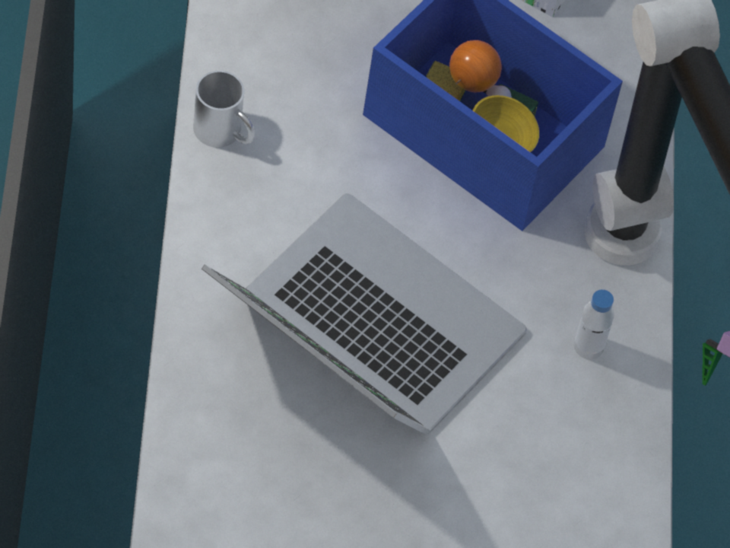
The depth at the mug at x=220, y=110 is 4.5m.
In the real scene, the mug at x=220, y=110 and the bottle at x=595, y=325 are separated by 0.6m, point to point.
The Euclidean distance from the point at x=334, y=352 to the point at x=492, y=452 measures 0.3m.
From the lens, the laptop at x=382, y=313 is about 4.4m away.
The real-world distance between the laptop at x=382, y=313 and the point at x=579, y=489 is approximately 0.4m.
The point at x=575, y=100 and the point at x=430, y=355 sit about 0.5m from each other.
The point at x=508, y=166 and the point at x=331, y=221 are 0.3m apart.
